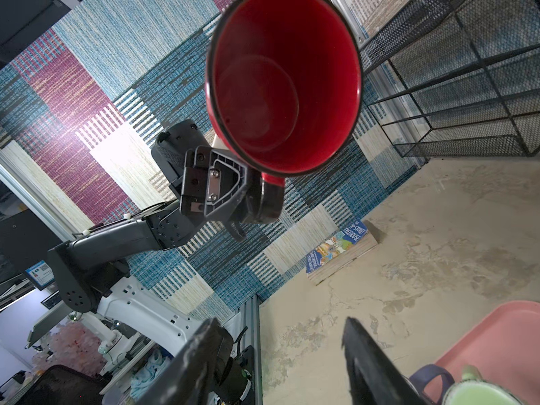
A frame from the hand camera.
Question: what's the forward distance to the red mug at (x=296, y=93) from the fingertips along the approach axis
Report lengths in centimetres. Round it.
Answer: ~14 centimetres

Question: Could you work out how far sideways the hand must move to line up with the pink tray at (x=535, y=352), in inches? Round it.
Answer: right: 11 inches

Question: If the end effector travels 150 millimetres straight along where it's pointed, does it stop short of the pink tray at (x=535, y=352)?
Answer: no

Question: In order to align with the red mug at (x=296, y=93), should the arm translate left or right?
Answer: right

